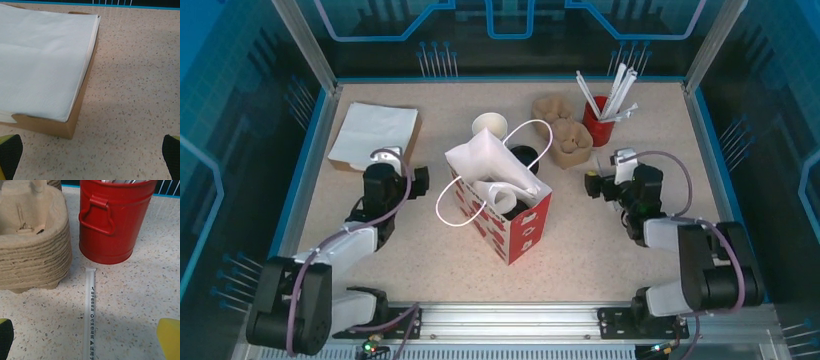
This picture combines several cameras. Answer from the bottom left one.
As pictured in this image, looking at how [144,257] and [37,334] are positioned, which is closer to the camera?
[37,334]

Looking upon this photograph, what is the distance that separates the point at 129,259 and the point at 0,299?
0.19 metres

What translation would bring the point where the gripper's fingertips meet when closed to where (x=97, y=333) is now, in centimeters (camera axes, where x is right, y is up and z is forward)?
(1.2, -3.5, 6.9)

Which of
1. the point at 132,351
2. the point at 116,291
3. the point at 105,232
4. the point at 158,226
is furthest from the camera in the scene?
the point at 158,226

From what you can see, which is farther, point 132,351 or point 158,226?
point 158,226

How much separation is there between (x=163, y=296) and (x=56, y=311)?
0.452 feet

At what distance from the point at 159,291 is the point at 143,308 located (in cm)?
3.7

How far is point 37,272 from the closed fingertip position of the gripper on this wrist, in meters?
0.07

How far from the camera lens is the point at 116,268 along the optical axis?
8.76 inches

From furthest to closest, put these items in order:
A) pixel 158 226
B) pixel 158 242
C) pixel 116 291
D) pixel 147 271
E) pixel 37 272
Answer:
pixel 158 226
pixel 158 242
pixel 147 271
pixel 116 291
pixel 37 272

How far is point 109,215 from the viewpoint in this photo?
157 millimetres

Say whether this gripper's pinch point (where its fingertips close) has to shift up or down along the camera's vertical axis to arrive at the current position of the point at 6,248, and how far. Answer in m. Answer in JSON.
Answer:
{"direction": "up", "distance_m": 0.051}

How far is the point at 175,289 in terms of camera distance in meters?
0.20

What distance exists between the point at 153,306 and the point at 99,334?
7.7 centimetres

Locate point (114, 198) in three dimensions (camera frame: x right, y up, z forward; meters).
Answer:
(0.024, 0.071, 0.146)

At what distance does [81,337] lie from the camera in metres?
0.16

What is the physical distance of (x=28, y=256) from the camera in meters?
0.11

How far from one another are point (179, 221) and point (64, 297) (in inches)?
11.11

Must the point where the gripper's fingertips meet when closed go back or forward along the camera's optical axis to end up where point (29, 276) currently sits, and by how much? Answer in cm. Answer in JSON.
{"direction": "forward", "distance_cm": 3.7}

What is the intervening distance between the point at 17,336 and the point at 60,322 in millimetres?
49

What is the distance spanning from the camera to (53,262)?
130mm

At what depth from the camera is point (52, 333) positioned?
0.522 ft

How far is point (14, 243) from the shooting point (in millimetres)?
104

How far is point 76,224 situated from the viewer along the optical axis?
11.43 inches

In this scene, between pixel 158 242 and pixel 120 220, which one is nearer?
pixel 120 220

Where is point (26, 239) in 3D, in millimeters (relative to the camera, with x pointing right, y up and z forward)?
(-48, 23, 106)

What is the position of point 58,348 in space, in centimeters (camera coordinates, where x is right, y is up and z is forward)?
(-3.3, -8.2, 15.0)
